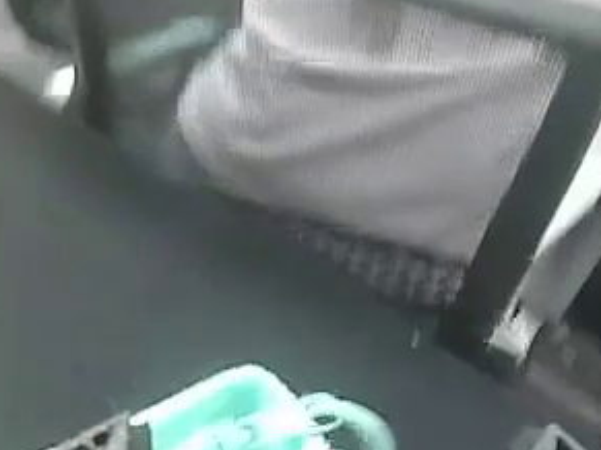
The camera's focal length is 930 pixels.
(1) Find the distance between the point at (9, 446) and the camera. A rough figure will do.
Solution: I'd estimate 379 mm.
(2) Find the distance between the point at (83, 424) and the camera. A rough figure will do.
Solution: I'd estimate 395 mm.
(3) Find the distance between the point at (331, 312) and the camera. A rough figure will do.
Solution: I'd estimate 480 mm.
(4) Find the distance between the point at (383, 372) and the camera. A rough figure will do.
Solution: I'd estimate 457 mm.
